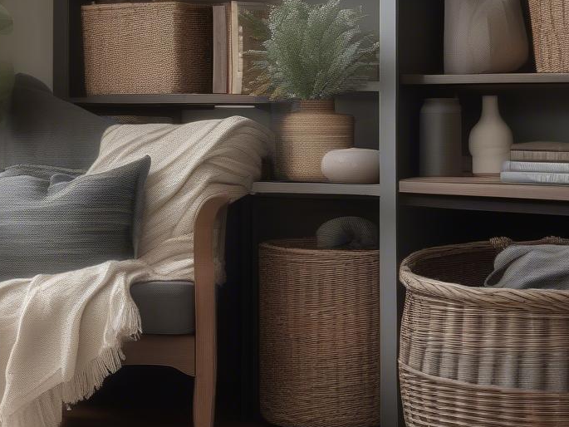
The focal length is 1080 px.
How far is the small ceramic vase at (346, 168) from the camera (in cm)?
284.0
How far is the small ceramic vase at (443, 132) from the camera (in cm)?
280.3
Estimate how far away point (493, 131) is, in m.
2.89
